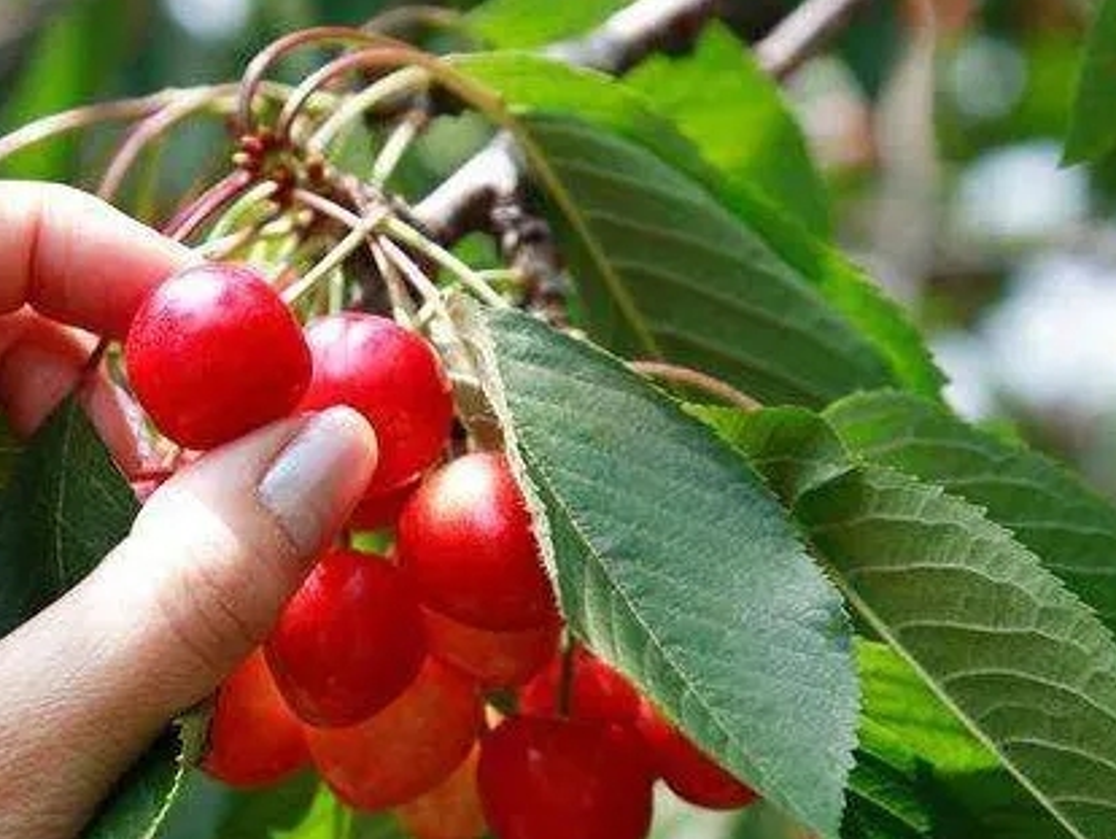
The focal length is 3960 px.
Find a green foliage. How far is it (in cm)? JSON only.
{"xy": [677, 562], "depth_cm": 44.1}
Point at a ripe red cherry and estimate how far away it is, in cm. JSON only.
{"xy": [217, 354], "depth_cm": 46.0}
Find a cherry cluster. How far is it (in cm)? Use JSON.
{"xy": [411, 605], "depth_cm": 47.3}
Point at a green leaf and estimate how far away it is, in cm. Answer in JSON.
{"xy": [1058, 735], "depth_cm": 45.0}
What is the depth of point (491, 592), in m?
0.461
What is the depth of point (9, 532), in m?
0.499
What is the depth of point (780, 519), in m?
0.448
